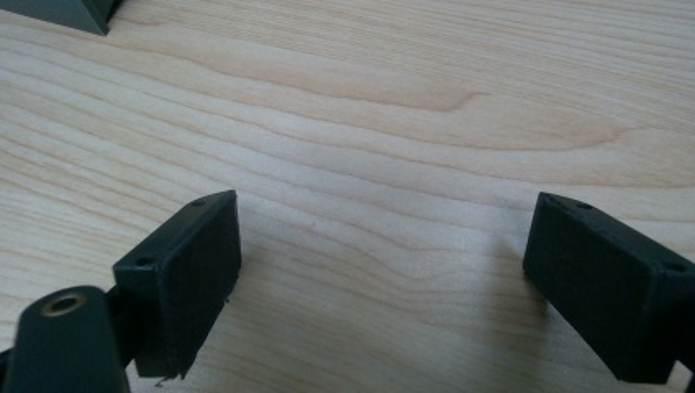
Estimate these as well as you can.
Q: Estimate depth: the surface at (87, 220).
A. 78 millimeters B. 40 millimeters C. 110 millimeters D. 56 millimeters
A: C. 110 millimeters
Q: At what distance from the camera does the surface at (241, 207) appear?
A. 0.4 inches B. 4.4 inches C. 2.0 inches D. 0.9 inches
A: B. 4.4 inches
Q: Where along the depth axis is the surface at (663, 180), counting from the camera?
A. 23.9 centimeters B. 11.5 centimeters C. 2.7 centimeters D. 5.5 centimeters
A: B. 11.5 centimeters
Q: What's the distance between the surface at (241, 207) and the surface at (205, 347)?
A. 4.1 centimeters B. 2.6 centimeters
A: A. 4.1 centimeters
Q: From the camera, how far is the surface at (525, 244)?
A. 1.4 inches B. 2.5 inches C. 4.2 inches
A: C. 4.2 inches
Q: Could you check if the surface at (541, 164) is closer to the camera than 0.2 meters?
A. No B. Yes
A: B. Yes
